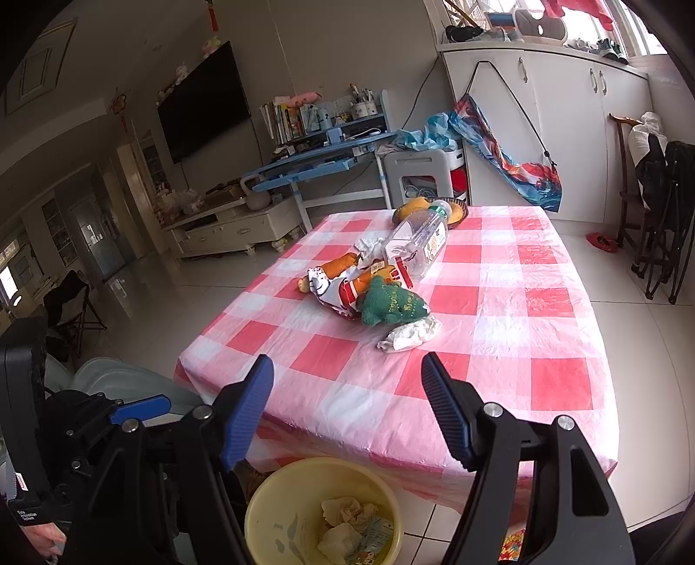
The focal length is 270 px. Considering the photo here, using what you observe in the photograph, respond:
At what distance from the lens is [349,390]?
219 mm

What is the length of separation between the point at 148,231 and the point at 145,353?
9.685 ft

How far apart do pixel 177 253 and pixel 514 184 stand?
289.2 cm

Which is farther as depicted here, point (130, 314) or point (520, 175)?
point (130, 314)

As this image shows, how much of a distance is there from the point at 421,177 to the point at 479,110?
1.497 ft

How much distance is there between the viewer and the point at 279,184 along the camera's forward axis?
3.947ft

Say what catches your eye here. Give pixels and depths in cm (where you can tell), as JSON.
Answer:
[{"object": "red-and-white snack wrapper", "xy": [335, 289], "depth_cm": 30.1}, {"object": "green knitted toy", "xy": [391, 304], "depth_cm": 24.4}, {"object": "white crumpled tissue wad", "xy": [411, 337], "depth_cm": 23.4}, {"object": "clear plastic bottle", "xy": [419, 246]}]

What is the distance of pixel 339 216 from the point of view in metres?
0.608

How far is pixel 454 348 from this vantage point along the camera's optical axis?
22.5 centimetres

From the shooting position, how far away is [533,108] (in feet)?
2.457

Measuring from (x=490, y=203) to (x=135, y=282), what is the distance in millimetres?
3584

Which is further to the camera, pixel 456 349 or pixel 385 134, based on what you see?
pixel 385 134

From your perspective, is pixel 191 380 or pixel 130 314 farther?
pixel 130 314

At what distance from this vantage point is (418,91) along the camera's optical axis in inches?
43.48

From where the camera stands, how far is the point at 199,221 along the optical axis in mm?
2008

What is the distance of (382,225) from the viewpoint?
506 mm

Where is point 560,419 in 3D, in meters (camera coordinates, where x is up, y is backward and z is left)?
(-0.043, -0.061, -0.072)

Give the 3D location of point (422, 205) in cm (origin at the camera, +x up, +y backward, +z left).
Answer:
(16.3, -47.2, -14.1)
